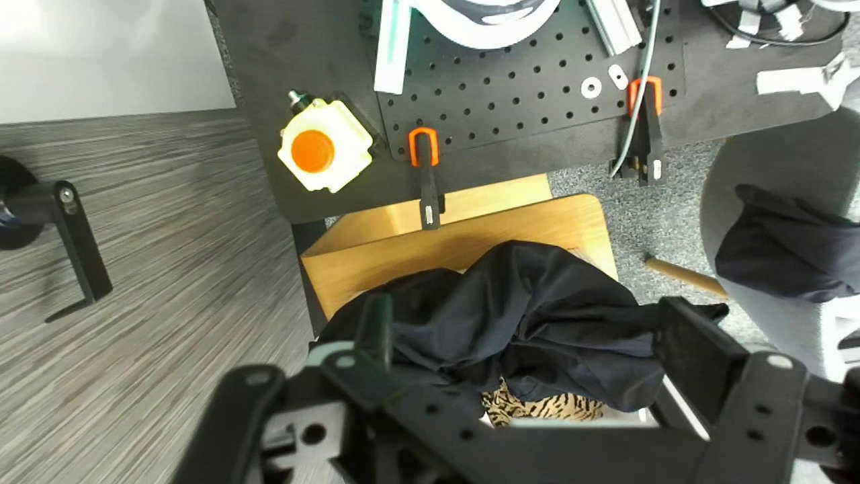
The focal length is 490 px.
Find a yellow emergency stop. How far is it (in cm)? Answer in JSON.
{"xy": [326, 145], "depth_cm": 46.6}
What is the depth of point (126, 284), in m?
0.61
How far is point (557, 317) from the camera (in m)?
0.56
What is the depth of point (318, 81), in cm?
50.9
